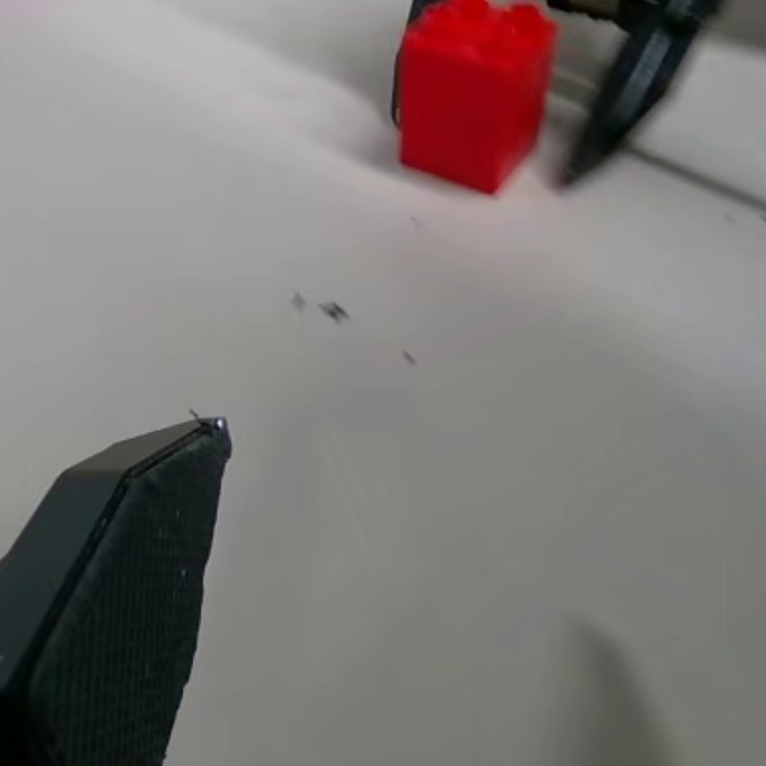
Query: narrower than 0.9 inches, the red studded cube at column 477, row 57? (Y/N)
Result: N
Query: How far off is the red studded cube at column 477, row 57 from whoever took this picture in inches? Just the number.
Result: 7.8
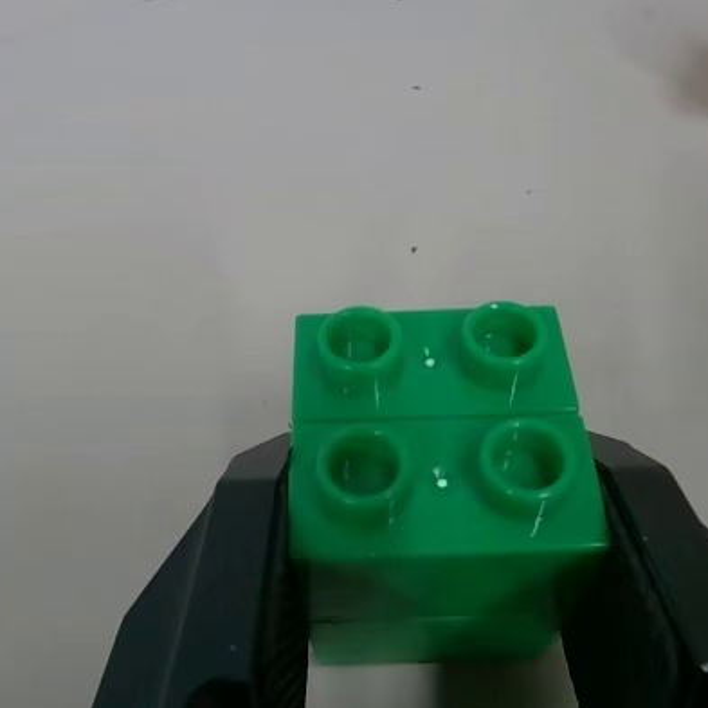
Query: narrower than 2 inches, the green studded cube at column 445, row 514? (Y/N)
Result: Y
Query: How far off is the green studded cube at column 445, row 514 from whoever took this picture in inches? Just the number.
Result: 2.9
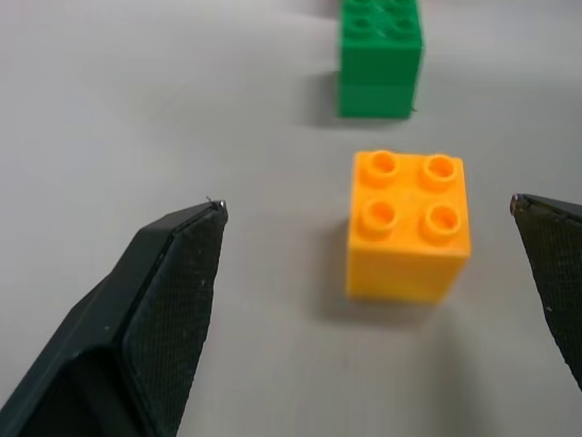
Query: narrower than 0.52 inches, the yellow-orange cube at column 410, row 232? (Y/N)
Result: N
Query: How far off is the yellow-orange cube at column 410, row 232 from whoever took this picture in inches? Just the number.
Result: 4.2
